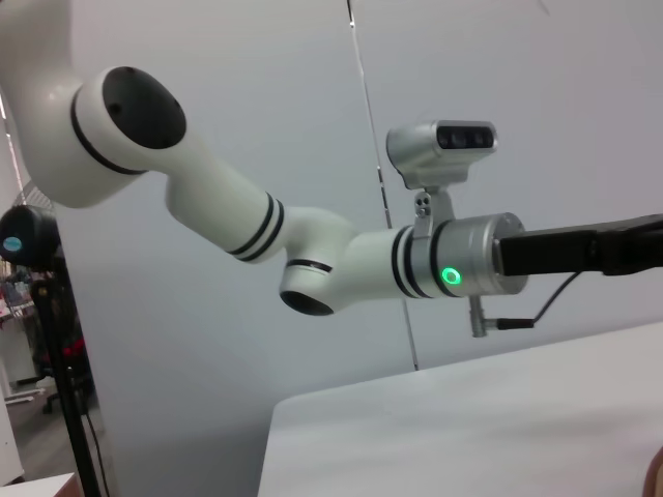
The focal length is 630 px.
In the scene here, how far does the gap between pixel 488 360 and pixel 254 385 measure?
1.045 ft

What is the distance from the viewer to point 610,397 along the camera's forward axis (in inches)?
26.71

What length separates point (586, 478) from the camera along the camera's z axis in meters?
0.536

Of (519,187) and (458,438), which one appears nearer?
(458,438)

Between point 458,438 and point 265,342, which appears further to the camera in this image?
point 265,342

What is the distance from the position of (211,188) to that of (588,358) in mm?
550

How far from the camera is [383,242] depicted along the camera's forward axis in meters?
0.530

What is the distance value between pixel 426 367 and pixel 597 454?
1.016ft

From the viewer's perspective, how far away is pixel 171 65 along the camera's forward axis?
2.561 feet

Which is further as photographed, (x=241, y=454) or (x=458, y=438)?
(x=241, y=454)

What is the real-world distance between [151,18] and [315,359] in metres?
0.477

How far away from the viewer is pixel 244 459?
2.795ft

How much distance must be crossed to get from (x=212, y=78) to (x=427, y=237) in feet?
1.367

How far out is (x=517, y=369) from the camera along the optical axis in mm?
810

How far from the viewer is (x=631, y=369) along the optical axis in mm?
745

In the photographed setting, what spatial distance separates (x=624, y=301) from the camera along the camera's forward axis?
86.6cm

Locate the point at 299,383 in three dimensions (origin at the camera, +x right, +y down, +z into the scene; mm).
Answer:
(-52, 180, 842)

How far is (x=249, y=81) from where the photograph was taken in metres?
0.788

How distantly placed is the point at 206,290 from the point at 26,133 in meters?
0.410

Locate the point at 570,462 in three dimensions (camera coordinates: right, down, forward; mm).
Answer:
(206, 190, 565)

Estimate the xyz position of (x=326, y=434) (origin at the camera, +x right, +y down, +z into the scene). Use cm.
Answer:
(-1.3, 21.0, 71.7)
